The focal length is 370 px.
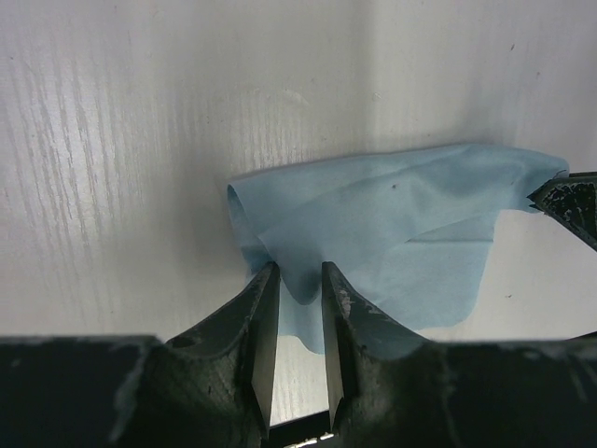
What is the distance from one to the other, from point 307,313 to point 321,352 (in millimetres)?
24

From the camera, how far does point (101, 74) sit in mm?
112

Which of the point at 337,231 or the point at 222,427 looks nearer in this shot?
the point at 222,427

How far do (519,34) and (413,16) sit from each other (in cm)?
5.5

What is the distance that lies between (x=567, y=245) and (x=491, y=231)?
64mm

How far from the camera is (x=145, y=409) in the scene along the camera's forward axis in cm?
3.3

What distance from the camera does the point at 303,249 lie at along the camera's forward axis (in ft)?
0.49

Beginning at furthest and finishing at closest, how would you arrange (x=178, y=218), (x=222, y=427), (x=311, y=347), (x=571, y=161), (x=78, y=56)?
(x=571, y=161) > (x=311, y=347) > (x=178, y=218) > (x=78, y=56) > (x=222, y=427)

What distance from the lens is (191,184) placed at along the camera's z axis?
130 millimetres

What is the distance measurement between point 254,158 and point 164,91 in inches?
1.46

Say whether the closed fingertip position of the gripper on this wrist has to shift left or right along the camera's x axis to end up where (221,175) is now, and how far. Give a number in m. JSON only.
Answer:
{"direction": "left", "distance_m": 0.028}

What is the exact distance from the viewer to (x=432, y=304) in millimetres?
187

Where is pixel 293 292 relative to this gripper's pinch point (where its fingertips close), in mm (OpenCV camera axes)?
(-2, 10, 4)

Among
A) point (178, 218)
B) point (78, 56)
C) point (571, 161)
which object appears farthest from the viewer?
point (571, 161)

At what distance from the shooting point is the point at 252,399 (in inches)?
2.88

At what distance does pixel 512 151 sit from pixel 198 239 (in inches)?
5.44

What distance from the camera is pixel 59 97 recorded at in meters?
0.11

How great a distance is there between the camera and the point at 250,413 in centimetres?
7.1

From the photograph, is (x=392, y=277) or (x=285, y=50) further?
(x=392, y=277)

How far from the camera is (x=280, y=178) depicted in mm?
139

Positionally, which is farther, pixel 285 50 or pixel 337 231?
pixel 337 231

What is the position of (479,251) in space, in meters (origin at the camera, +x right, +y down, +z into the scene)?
(0.090, 0.015, 0.186)

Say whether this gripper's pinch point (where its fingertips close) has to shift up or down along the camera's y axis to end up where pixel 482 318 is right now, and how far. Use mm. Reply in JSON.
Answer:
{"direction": "down", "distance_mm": 35}

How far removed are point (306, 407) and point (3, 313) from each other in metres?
0.13

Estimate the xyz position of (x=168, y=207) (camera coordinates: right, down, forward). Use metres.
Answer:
(-0.049, -0.006, 0.130)

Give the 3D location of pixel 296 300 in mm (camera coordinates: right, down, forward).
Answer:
(-3, 33, 155)

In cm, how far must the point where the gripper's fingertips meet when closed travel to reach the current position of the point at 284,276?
0.6
